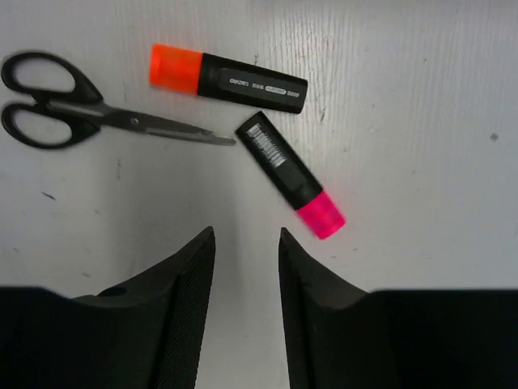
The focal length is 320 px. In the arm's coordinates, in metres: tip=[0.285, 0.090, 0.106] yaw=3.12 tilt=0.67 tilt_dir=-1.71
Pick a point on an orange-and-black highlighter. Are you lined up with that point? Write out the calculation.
Orange-and-black highlighter: at (205, 74)
Going straight down, the gripper lands at: (240, 193)
Error right in the picture ≈ -0.022 m
Error up in the picture ≈ 0.082 m
Picture right, in the arm's axes = (cos(yaw), sin(yaw)) = (cos(3.12), sin(3.12)) = (-1.000, 0.022)
Picture up, in the arm's axes = (-sin(yaw), cos(yaw)) = (-0.022, -1.000)
Move = error right × picture right + error up × picture up = -0.022 × (-1.000, 0.022) + 0.082 × (-0.022, -1.000) = (0.020, -0.082) m
Goal = tip + move = (0.285, 0.090) + (0.020, -0.082) = (0.305, 0.008) m
Length of the move = √(0.020² + (-0.082)²) = 0.084 m
Lined up (within 0.02 m)? 0.084 ≥ 0.02, so no
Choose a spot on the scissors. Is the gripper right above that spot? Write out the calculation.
Scissors: at (79, 107)
Going straight down, the gripper lands at: (240, 193)
Error right in the picture ≈ -0.109 m
Error up in the picture ≈ 0.063 m
Picture right, in the arm's axes = (cos(yaw), sin(yaw)) = (cos(3.12), sin(3.12)) = (-1.000, 0.022)
Picture up, in the arm's axes = (-sin(yaw), cos(yaw)) = (-0.022, -1.000)
Move = error right × picture right + error up × picture up = -0.109 × (-1.000, 0.022) + 0.063 × (-0.022, -1.000) = (0.108, -0.065) m
Goal = tip + move = (0.285, 0.090) + (0.108, -0.065) = (0.393, 0.025) m
Length of the move = √(0.108² + (-0.065)²) = 0.126 m
Lined up (within 0.02 m)? 0.126 ≥ 0.02, so no
